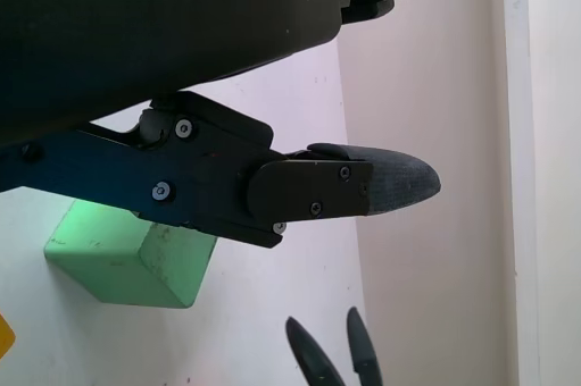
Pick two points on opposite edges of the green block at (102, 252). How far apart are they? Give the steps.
True span ≈ 6.1 cm
Opposite edges: (49, 237), (201, 281)
Apparent span = sqrt((201 - 49)^2 + (281 - 237)^2) = 158 px
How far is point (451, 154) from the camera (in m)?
0.569
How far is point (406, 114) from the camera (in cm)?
57.6
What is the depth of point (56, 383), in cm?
17.1
